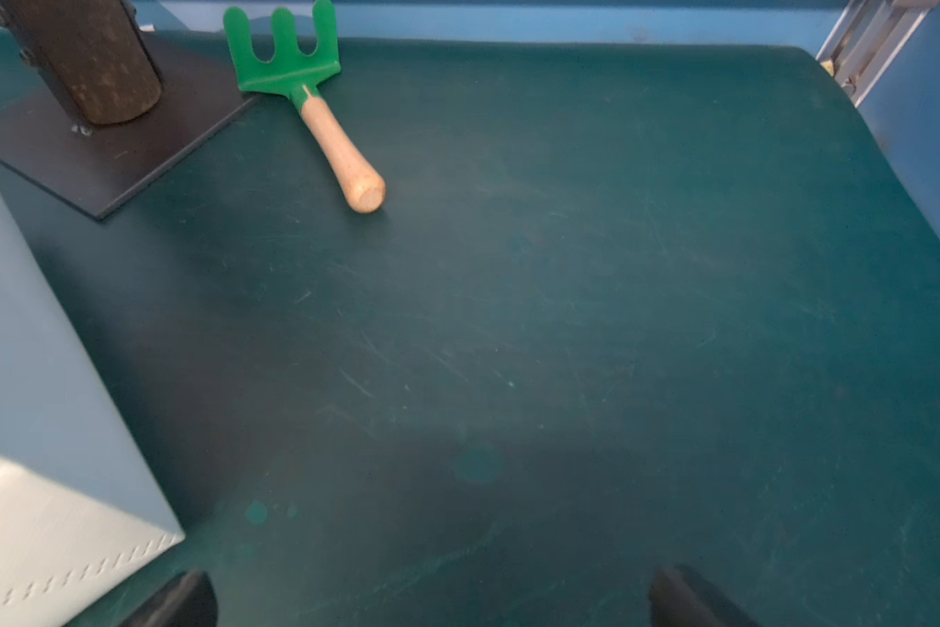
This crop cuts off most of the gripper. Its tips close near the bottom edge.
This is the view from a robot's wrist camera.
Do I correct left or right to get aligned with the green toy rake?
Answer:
left
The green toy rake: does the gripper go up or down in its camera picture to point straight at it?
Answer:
up
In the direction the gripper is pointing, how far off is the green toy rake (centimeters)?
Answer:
30.5
